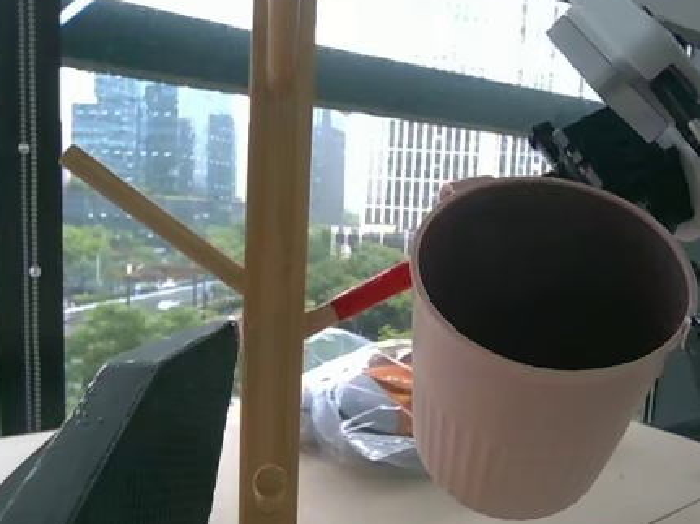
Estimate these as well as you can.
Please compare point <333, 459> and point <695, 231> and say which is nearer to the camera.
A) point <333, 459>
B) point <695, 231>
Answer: B
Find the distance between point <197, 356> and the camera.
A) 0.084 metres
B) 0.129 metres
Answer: A
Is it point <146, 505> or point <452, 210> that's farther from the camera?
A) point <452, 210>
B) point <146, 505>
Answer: A
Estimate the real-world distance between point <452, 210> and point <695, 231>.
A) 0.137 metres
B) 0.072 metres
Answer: A
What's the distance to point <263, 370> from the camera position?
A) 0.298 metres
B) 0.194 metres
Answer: B
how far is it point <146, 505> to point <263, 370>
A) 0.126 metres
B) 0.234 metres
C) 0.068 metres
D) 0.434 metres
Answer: A
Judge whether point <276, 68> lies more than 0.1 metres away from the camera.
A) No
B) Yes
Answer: B
